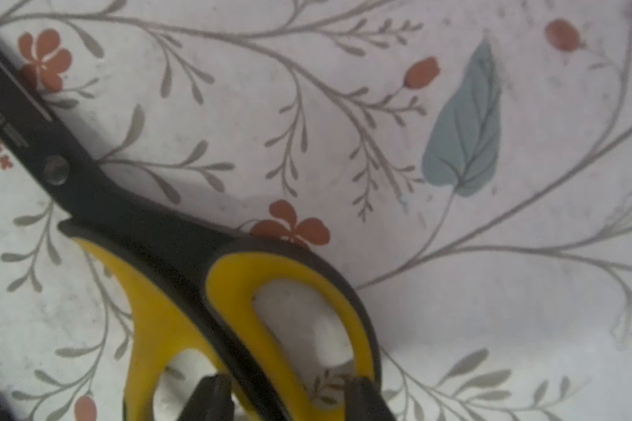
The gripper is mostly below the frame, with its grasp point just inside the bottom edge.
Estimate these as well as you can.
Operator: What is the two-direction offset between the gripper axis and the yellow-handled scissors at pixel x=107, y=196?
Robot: Left 1.8 in / up 1.4 in.
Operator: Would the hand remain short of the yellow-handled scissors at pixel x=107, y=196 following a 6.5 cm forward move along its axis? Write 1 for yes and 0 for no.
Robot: 0
